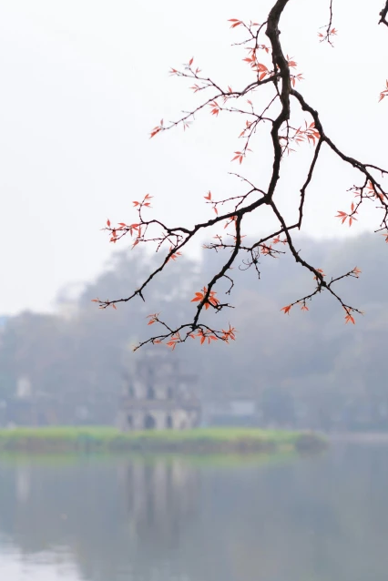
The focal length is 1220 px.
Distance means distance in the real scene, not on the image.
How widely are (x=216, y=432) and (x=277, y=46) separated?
148 feet

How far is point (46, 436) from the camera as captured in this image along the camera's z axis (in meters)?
49.7

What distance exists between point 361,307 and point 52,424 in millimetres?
17527

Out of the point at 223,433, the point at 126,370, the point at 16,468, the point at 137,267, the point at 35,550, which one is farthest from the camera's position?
the point at 137,267

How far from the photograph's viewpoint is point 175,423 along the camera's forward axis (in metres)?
55.0

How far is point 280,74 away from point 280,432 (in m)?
46.1

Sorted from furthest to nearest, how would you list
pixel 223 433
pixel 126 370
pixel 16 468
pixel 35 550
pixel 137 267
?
pixel 137 267 → pixel 126 370 → pixel 223 433 → pixel 16 468 → pixel 35 550

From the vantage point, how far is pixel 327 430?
56.8 metres

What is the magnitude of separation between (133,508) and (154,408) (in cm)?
2630

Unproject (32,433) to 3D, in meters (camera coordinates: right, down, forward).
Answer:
(-6.59, 5.85, 50.00)

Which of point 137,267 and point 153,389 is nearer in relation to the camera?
point 153,389

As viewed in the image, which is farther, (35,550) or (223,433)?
(223,433)

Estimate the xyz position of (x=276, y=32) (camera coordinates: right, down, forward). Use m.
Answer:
(0.29, -0.90, 4.25)

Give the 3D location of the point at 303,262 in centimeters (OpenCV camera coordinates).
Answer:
(38, -10, 423)

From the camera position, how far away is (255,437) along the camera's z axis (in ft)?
157

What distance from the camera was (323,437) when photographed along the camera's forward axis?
48845 millimetres

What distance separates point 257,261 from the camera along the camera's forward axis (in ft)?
14.5

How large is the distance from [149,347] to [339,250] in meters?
12.0

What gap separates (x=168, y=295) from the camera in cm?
7007

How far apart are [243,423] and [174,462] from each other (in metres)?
19.4

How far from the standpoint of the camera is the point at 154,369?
2196 inches

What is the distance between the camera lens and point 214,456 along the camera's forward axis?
46173 millimetres

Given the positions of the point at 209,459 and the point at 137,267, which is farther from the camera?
the point at 137,267
